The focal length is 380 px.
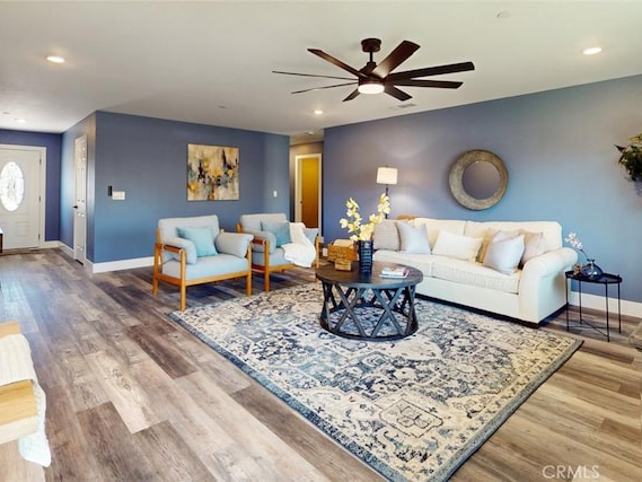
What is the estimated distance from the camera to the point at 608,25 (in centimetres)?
275

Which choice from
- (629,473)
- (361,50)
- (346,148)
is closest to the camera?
(629,473)

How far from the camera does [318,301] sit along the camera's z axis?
14.3ft

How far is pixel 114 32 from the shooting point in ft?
9.72

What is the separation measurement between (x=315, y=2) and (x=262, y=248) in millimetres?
3103

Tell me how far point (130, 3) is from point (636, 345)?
3159 millimetres

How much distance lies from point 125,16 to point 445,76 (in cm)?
301

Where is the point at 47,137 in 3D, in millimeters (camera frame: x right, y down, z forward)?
(-5702, -2172, 8171)

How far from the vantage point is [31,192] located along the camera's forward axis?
26.6 feet

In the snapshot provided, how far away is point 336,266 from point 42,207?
7634 mm

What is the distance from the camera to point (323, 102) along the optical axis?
5.09m

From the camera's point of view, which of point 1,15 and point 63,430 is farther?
point 1,15

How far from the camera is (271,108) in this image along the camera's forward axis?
548 cm

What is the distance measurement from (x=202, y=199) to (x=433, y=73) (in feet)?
17.1

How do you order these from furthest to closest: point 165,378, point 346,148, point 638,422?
point 346,148 → point 165,378 → point 638,422

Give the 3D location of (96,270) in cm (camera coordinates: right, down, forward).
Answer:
(-342, 45, 595)

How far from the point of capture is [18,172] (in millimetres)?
7936

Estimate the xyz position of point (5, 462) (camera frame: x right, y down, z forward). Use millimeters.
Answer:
(-1465, 1026, 1820)

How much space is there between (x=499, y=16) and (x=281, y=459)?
306 centimetres

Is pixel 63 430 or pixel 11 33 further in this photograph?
pixel 11 33

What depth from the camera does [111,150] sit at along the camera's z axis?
593cm

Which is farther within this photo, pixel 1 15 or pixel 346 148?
pixel 346 148

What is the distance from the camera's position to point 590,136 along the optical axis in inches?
163
